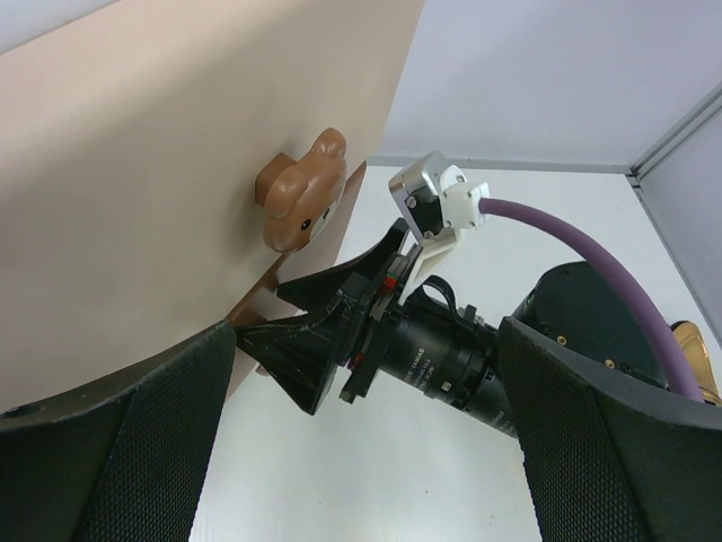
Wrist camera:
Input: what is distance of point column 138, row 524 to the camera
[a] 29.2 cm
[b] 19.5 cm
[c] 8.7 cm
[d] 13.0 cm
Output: [c]
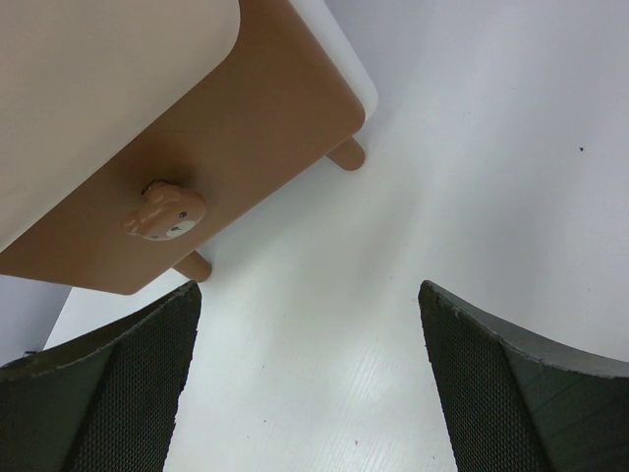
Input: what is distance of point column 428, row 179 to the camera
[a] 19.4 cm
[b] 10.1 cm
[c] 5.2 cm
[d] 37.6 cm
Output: [d]
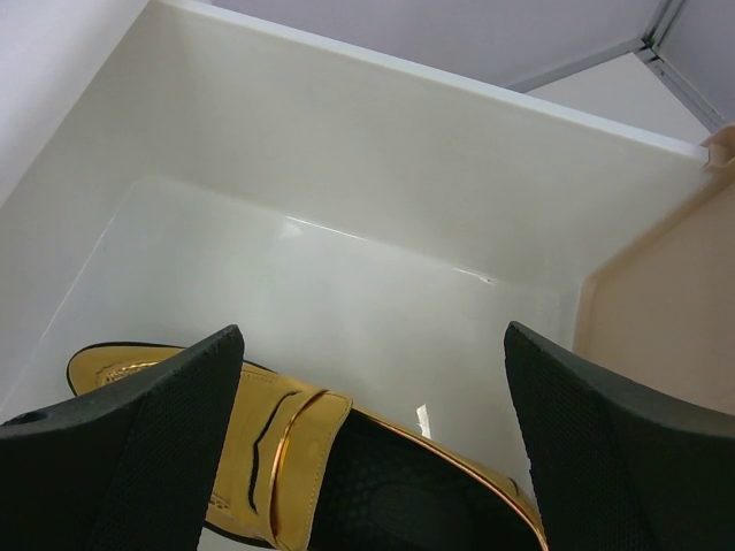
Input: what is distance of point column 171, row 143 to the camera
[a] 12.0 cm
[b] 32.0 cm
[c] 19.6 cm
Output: [b]
